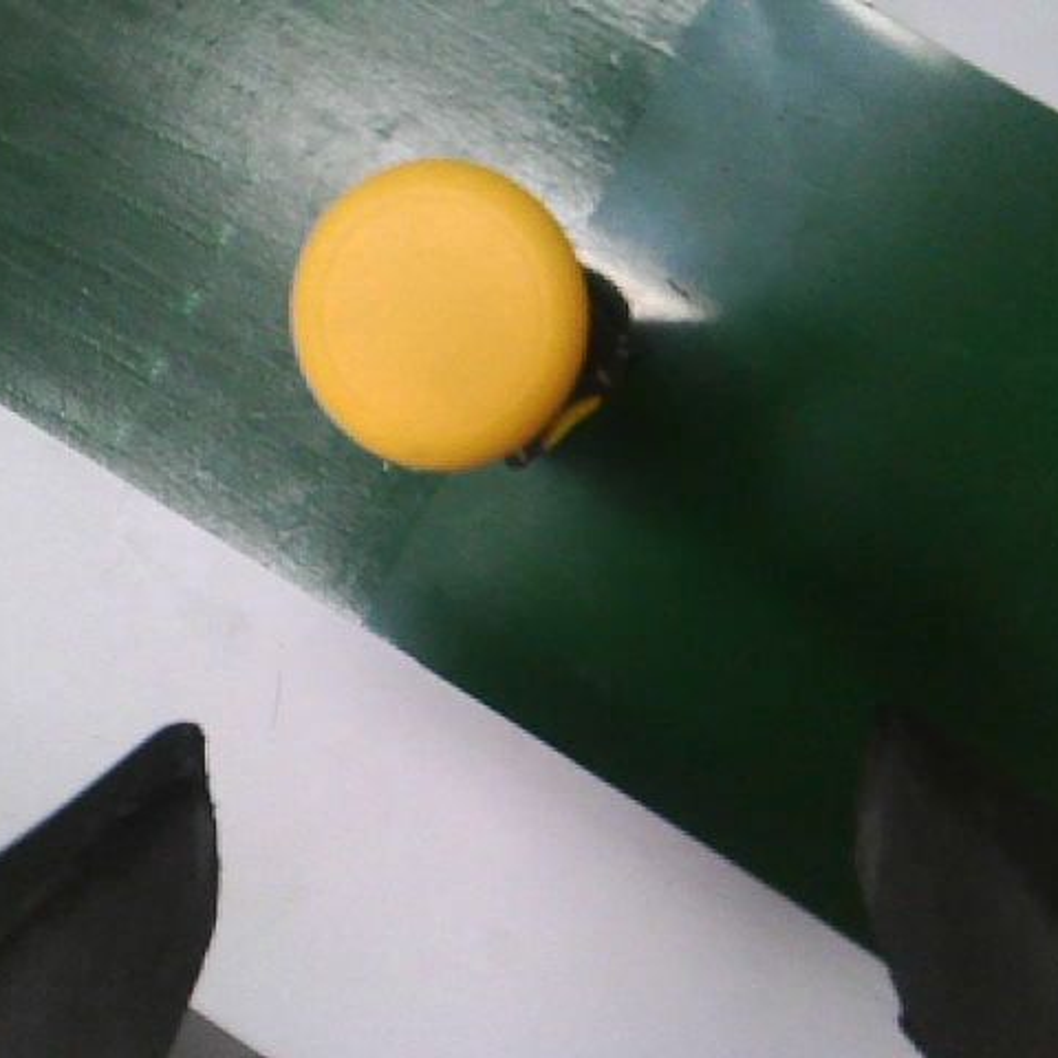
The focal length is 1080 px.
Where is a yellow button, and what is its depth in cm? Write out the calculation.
Pixel: (439, 303)
Edges: (439, 159), (439, 468)
Size in the image = 468 − 159 = 309 px
Actual size ≈ 3.1 cm
Distance = focal length × actual size / size in the image = 1080 × 3.1 / 309 = 10.8 cm
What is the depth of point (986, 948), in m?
0.088
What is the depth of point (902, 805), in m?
0.103
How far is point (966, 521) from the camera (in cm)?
20.1
